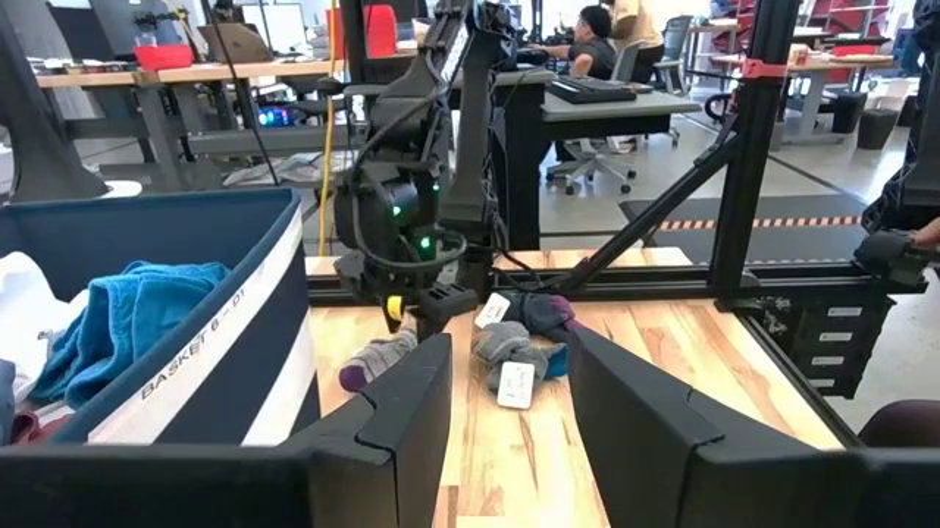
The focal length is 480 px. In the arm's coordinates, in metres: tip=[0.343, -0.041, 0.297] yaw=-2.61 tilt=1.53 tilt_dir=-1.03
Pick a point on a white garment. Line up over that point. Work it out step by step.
White garment: pixel (37, 316)
Where the gripper would land: below the picture
Offset right in the picture ≈ -0.319 m
Offset up in the picture ≈ 0.195 m
Picture right, in the arm's axes = (cos(yaw), sin(yaw)) = (cos(-2.61), sin(-2.61)) = (-0.862, -0.507)
Picture up, in the arm's axes = (-sin(yaw), cos(yaw)) = (0.507, -0.862)
Move = offset right × picture right + offset up × picture up = -0.319 × (-0.862, -0.507) + 0.195 × (0.507, -0.862) = (0.374, -0.006) m
Target = tip + move = (0.343, -0.041) + (0.374, -0.006) = (0.717, -0.047) m
Distance to move = √(0.374² + (-0.006)²) = 0.374 m
Lined up already (within 0.02 m)? 0.374 ≥ 0.02, so no
